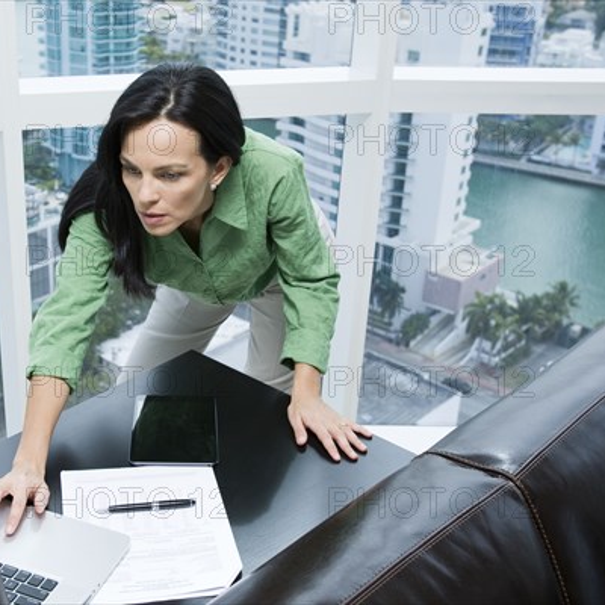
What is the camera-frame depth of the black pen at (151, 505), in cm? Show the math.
Edge pixels: (106, 508), (196, 502)
Real size across the line of sight ~ 13.5 cm
Apparent size = sqrt((196 - 106)**2 + (508 - 502)**2) = 90 px
Focal length ~ 910 px
Distance from the camera = focal length * real size / apparent size = 910 * 13.5 / 90 = 136.5 cm
